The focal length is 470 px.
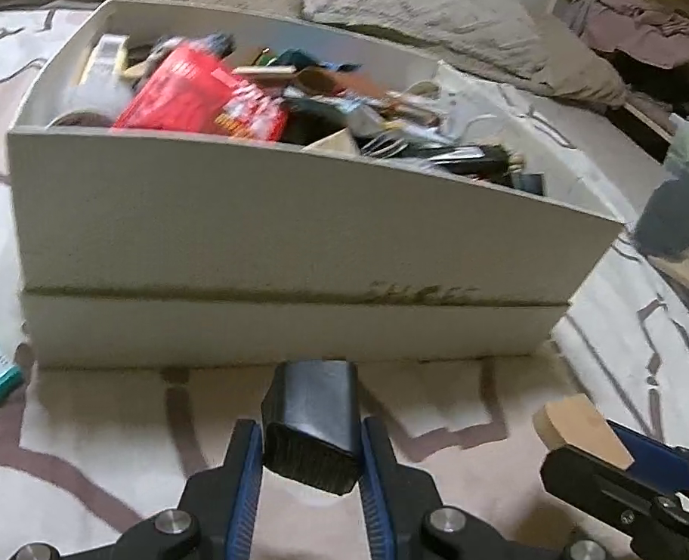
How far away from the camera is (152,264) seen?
164mm

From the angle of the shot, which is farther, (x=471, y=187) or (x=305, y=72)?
(x=305, y=72)

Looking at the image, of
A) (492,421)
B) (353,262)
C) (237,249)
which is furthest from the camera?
(492,421)

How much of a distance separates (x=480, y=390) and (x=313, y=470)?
176 millimetres

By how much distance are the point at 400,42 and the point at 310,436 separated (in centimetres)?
98.3

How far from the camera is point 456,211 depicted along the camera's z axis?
19.2cm

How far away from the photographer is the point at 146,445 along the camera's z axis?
169 millimetres

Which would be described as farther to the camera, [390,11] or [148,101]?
[390,11]

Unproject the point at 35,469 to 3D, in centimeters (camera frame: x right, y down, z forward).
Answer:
(-12.0, 7.3, 14.1)

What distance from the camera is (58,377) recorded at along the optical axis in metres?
0.177

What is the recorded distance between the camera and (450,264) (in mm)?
215

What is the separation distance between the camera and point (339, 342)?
0.229 m

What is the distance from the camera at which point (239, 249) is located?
6.78 inches

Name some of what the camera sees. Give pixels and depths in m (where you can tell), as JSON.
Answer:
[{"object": "white shoe box", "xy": [295, 236], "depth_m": 0.176}, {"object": "open closet", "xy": [665, 39]}, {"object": "red packet", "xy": [190, 88], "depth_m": 0.176}, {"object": "board", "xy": [586, 428], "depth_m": 0.158}]

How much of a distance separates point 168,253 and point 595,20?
1.660 m

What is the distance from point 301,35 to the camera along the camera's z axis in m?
0.359

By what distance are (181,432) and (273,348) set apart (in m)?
0.060

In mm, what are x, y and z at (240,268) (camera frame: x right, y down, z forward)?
(-41, -5, 179)
